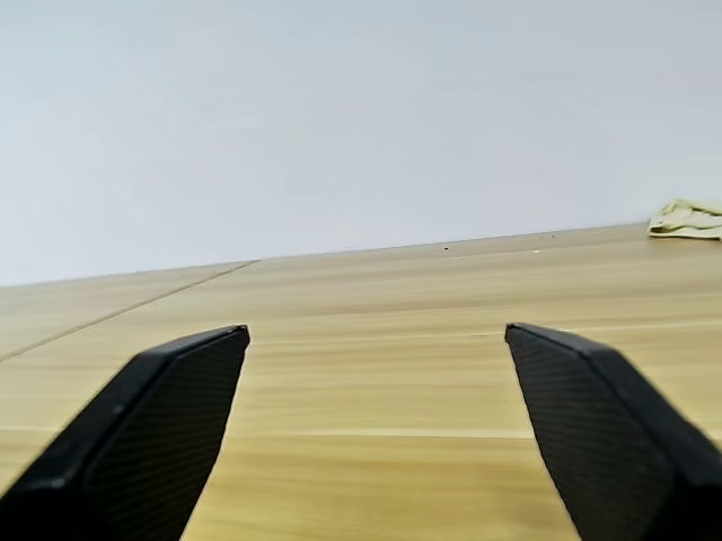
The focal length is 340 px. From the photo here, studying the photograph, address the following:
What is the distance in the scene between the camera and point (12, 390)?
274 millimetres

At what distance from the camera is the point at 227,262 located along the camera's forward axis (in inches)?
27.59

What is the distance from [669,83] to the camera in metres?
0.483

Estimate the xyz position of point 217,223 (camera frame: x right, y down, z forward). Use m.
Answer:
(-0.294, -0.138, 0.667)

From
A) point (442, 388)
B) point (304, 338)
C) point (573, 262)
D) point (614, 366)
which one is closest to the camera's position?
point (614, 366)

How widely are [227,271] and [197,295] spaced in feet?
0.453

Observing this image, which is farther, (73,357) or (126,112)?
(126,112)

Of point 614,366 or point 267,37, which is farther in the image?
point 267,37

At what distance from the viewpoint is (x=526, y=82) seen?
51.4cm

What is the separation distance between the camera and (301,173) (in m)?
0.606

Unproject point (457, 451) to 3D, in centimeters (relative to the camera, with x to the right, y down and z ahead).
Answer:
(4.2, 7.3, 16.0)

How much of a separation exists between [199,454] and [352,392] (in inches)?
5.89

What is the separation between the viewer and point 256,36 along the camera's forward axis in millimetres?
540

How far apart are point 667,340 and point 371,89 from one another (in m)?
0.513

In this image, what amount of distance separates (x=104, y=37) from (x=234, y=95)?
250mm

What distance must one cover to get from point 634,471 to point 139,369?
0.280 ft

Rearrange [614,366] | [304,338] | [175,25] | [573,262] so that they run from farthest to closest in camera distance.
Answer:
[175,25], [573,262], [304,338], [614,366]

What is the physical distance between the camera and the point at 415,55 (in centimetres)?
51.8

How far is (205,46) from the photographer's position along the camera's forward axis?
0.556 meters

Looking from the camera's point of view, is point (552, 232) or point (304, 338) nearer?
point (304, 338)

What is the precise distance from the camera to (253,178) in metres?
0.620

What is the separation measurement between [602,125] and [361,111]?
37.1cm

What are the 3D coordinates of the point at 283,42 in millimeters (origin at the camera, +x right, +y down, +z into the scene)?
(-132, -396, 537)
